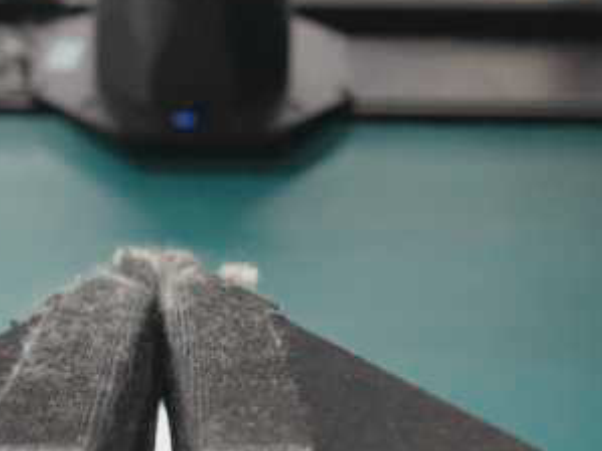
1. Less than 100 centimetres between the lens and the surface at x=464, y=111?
yes
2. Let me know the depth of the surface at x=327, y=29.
around 90.8 centimetres
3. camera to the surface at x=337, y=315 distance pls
around 64.2 centimetres
